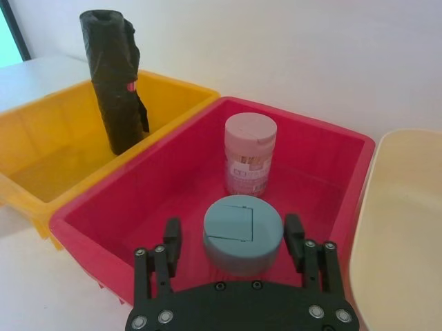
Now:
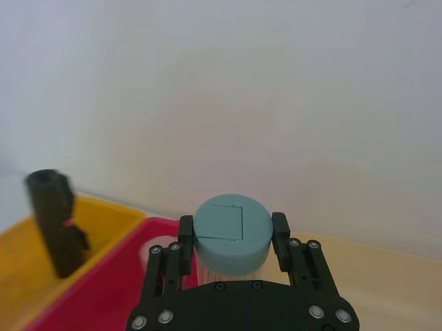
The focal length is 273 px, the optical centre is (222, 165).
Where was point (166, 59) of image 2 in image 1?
out of view
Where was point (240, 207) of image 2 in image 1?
moved
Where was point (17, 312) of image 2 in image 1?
[75, 180]
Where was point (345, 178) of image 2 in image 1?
out of view
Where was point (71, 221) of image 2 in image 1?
[133, 85]
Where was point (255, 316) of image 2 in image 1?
on the gripper
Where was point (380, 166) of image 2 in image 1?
out of view
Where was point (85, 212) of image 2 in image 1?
[143, 87]
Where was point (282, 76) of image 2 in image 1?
out of view
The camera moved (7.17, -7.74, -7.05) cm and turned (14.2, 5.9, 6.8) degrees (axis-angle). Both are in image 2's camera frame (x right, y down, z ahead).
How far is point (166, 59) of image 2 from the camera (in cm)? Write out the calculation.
Same point in image 1: out of view, so can't triangulate
Depth by eye ≈ 39.6 cm
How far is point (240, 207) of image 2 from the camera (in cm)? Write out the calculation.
Same point in image 1: it moved, so can't triangulate
Depth by eye ≈ 17.2 cm
